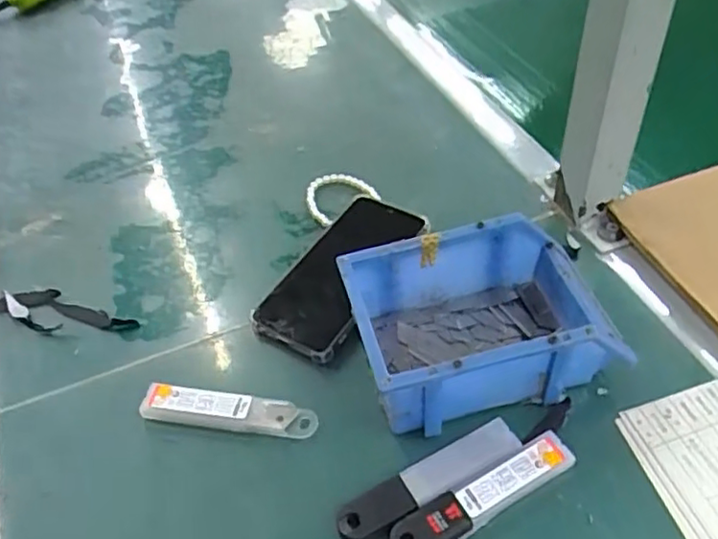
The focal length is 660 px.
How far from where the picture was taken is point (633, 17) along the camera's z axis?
0.433 metres

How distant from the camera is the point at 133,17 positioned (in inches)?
34.54

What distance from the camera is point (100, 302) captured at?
0.555m

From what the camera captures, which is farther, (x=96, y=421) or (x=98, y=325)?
(x=98, y=325)

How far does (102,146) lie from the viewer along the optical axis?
70.2 centimetres

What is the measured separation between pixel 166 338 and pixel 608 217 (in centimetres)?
38.1

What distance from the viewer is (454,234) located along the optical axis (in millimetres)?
471

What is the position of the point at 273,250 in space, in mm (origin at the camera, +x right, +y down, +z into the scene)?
(-75, -16, 580)

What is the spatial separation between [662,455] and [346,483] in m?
0.206

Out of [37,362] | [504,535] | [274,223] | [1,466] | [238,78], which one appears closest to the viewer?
[504,535]

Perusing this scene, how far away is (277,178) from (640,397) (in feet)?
1.234

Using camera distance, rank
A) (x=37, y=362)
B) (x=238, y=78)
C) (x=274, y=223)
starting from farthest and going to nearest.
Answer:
(x=238, y=78) > (x=274, y=223) > (x=37, y=362)

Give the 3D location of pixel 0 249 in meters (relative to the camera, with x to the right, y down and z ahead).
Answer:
(-0.335, -0.018, 0.615)

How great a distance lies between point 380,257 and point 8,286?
34.3cm

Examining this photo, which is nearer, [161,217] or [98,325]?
[98,325]

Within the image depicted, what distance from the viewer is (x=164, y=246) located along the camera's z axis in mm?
594

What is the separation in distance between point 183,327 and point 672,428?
368mm

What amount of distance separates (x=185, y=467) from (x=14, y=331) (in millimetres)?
204

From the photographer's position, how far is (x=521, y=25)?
0.955 meters

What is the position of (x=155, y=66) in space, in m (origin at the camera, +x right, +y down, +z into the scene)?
(-0.249, -0.249, 0.808)

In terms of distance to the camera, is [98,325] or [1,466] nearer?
[1,466]

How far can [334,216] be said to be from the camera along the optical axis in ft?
1.958

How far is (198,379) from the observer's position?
0.509 meters
